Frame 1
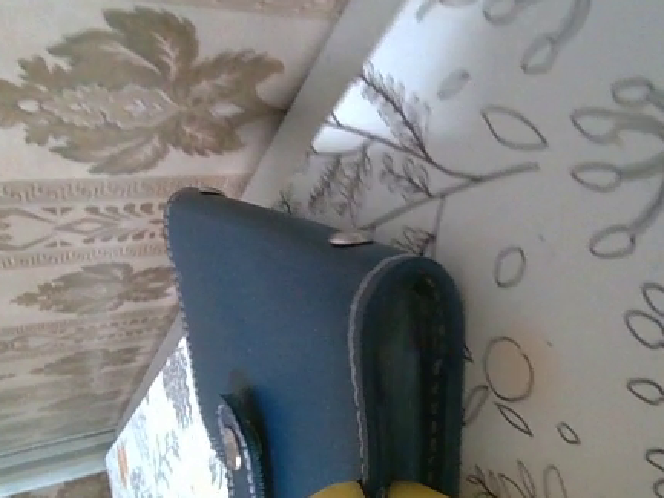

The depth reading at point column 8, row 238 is 21 cm.
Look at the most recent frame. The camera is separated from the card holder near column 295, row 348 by 10 cm.
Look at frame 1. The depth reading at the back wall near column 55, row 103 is 15 cm.
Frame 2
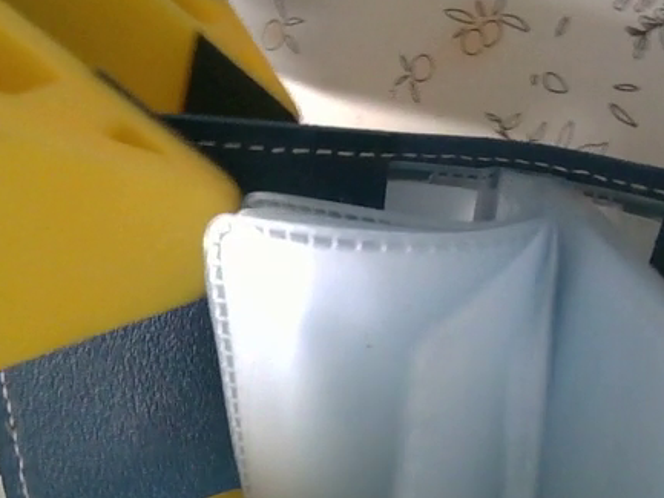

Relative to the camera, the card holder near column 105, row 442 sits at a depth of 10 cm.
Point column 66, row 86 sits 6 cm from the camera.
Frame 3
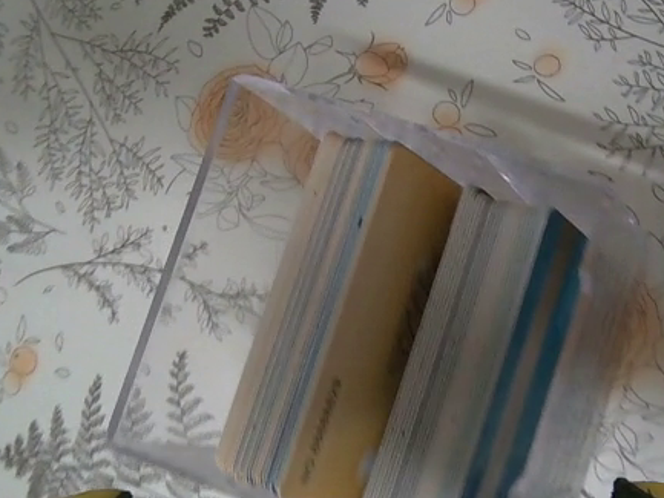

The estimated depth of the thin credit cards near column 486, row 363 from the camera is 13 cm.
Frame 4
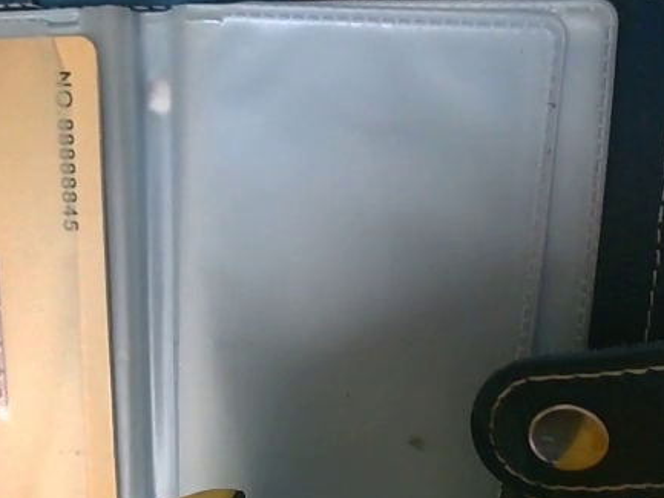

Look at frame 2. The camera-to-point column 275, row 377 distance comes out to 6 cm.
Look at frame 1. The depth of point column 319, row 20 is 15 cm.
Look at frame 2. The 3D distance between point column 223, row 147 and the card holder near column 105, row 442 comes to 5 cm.
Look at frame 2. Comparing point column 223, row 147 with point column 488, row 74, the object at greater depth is point column 488, row 74.
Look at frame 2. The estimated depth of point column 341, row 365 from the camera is 6 cm.
